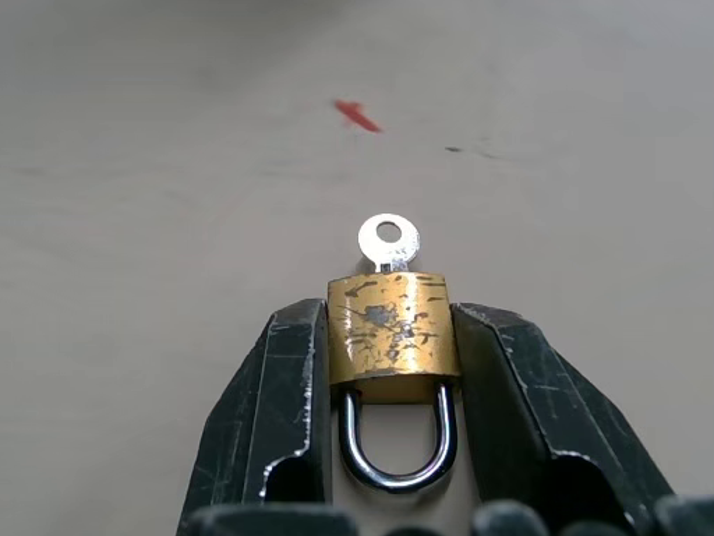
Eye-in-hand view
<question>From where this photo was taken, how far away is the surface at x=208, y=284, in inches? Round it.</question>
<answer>4in</answer>
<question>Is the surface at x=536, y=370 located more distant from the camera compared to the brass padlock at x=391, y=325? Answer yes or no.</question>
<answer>no</answer>
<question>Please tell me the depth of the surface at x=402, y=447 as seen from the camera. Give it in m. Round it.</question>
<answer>0.10m</answer>
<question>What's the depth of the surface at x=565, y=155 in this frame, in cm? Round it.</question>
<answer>15cm</answer>
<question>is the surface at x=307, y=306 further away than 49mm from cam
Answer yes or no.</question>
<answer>yes</answer>
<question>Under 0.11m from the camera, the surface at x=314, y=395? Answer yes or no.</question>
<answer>yes</answer>
